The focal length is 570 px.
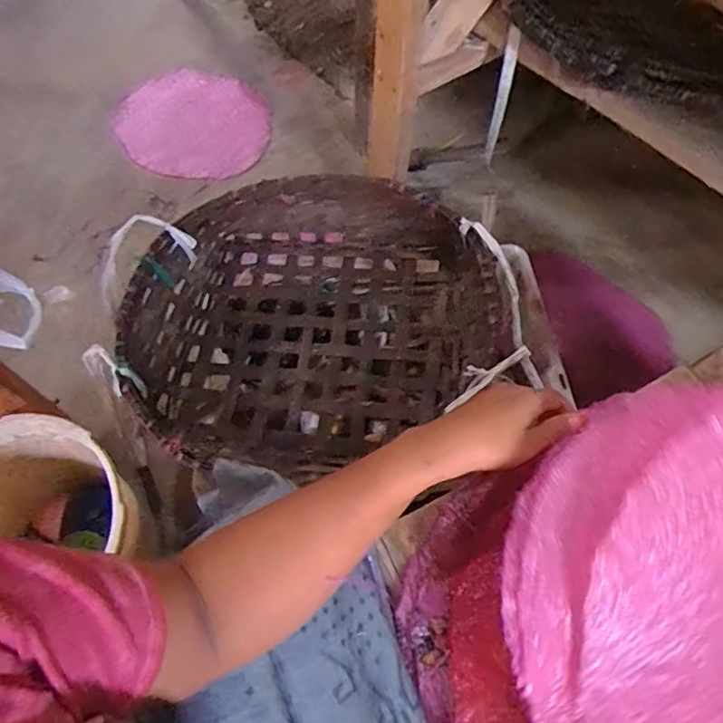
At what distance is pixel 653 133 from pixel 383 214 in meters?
0.353

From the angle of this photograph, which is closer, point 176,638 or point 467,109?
point 176,638

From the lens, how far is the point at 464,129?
4.073 feet

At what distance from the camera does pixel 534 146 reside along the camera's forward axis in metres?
1.160

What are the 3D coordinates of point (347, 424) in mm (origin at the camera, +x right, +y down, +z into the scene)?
(-17, 78, 699)

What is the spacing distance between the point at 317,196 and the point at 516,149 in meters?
0.567

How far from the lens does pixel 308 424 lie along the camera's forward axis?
2.395ft

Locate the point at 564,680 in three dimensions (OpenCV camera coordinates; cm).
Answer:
(12.6, 19.8, 35.1)

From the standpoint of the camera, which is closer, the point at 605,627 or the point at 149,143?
the point at 605,627

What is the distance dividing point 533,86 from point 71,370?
39.59 inches

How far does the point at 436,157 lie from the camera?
3.985 ft

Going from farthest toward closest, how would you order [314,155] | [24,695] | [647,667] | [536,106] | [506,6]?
1. [314,155]
2. [536,106]
3. [506,6]
4. [647,667]
5. [24,695]

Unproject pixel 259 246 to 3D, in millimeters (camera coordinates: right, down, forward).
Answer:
(-150, -169, 836)

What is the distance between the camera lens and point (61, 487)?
738mm

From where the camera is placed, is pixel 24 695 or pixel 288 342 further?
pixel 288 342

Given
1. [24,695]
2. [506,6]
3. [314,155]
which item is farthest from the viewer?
[314,155]

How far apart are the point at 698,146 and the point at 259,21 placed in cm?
124.6

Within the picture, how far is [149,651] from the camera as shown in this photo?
1.097 ft

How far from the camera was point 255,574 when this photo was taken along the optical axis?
0.404 metres

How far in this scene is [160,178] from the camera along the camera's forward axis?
117.1 centimetres

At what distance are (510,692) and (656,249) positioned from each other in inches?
37.81

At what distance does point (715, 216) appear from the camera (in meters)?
1.093

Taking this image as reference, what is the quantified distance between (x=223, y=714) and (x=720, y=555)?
36.6cm
